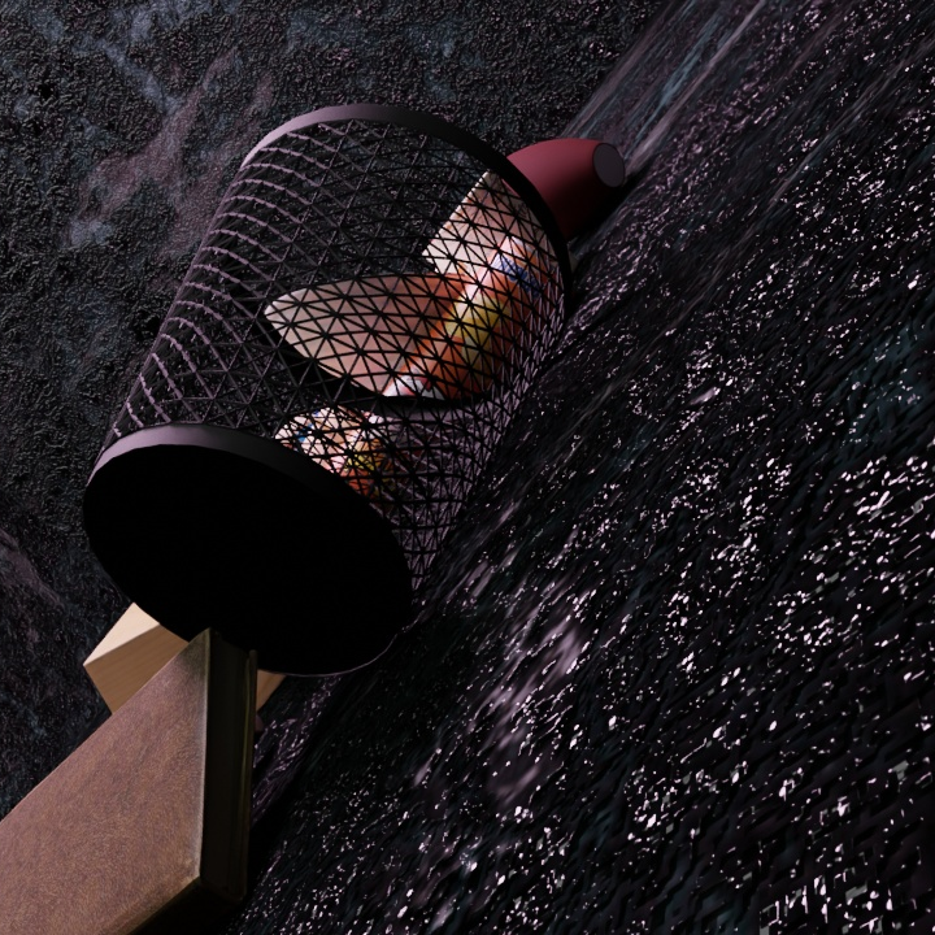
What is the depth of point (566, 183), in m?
0.938
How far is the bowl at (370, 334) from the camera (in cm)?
89.2
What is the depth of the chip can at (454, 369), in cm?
82.2
